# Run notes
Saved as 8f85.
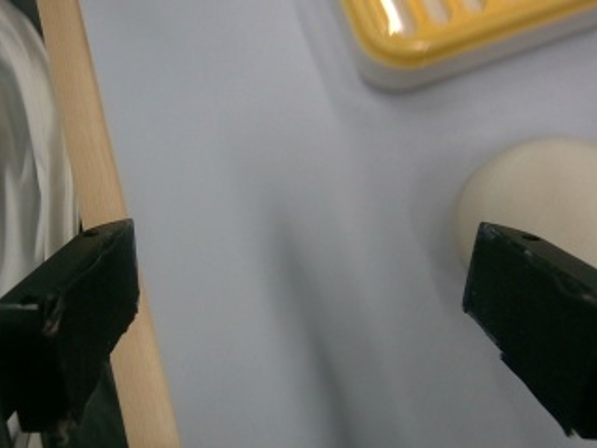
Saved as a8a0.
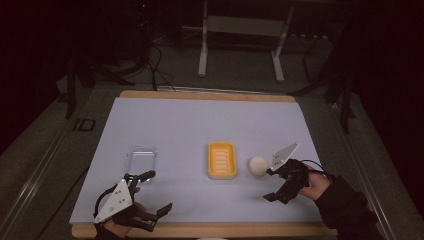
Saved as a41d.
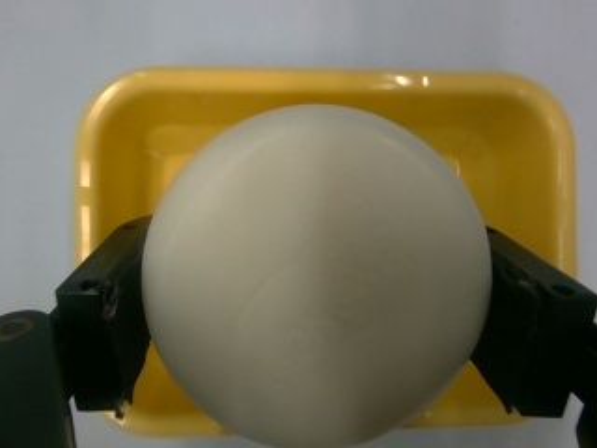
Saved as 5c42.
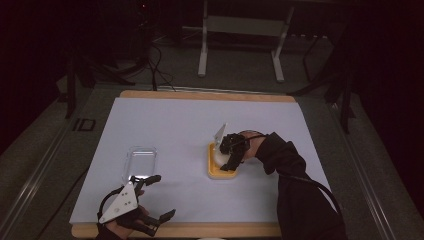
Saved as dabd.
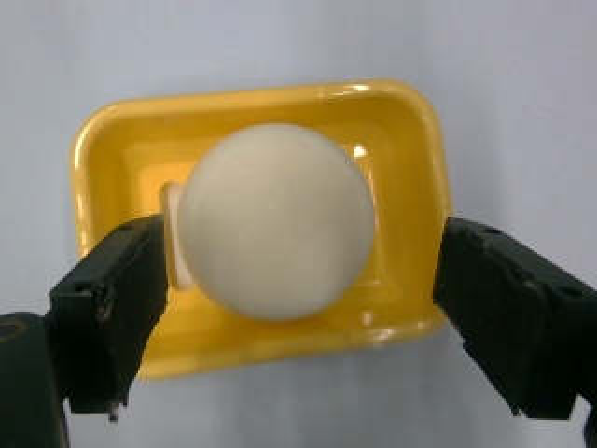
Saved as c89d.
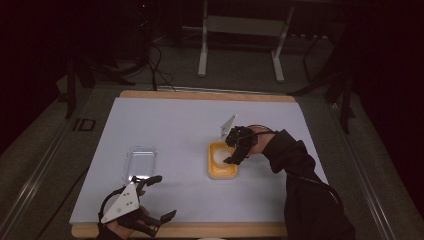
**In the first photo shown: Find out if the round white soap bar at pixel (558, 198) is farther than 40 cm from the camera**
no

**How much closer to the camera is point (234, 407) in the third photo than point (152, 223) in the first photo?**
13.5 cm

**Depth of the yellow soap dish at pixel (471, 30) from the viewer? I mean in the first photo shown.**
17.2 cm

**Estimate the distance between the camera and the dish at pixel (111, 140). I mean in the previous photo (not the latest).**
13.7 cm

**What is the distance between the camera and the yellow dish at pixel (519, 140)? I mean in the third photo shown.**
11.8 cm

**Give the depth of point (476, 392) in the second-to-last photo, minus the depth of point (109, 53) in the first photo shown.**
-2.9 cm

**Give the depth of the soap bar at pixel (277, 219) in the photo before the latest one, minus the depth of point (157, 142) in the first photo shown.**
-8.0 cm

